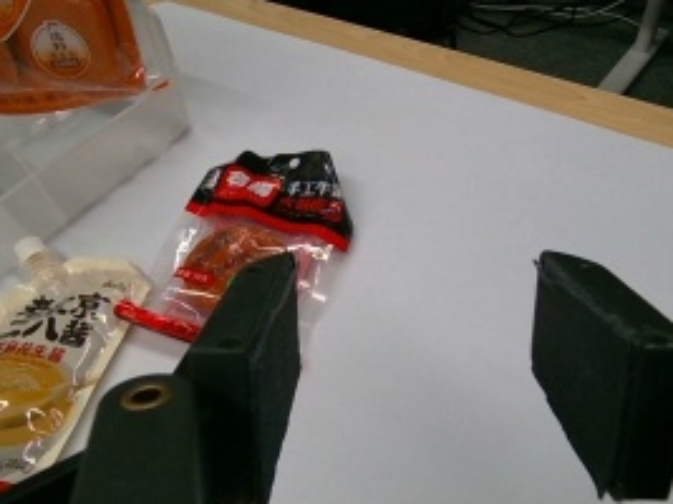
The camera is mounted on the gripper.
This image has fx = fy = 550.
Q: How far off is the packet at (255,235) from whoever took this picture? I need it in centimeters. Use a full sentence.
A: The depth at the packet at (255,235) is 34.2 cm.
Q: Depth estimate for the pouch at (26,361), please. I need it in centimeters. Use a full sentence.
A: The range from the camera to the pouch at (26,361) is 30.9 cm.
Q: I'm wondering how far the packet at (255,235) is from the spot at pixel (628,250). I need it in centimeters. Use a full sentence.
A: The distance from the spot at pixel (628,250) to the packet at (255,235) is 22.7 cm.
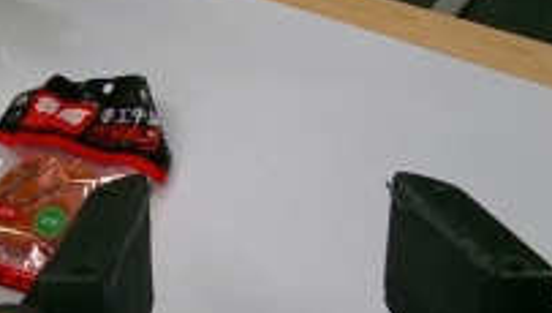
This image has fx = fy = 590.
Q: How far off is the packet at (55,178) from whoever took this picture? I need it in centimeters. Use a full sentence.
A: The depth at the packet at (55,178) is 32.3 cm.
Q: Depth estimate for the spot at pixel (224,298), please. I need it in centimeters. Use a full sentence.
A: The range from the camera to the spot at pixel (224,298) is 29.8 cm.
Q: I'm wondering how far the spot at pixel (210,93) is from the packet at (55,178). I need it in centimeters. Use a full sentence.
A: The distance from the packet at (55,178) to the spot at pixel (210,93) is 12.5 cm.
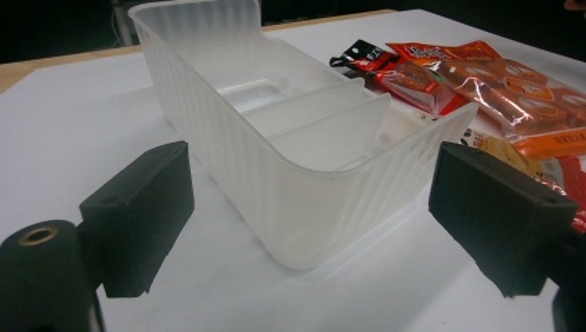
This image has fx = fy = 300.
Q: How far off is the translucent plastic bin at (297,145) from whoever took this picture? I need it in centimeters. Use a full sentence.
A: The depth at the translucent plastic bin at (297,145) is 19.4 cm.
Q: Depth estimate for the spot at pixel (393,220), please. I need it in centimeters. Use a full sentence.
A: The range from the camera to the spot at pixel (393,220) is 21.5 cm.
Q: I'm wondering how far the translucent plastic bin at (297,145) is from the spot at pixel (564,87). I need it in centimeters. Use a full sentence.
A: The distance from the spot at pixel (564,87) to the translucent plastic bin at (297,145) is 38.0 cm.
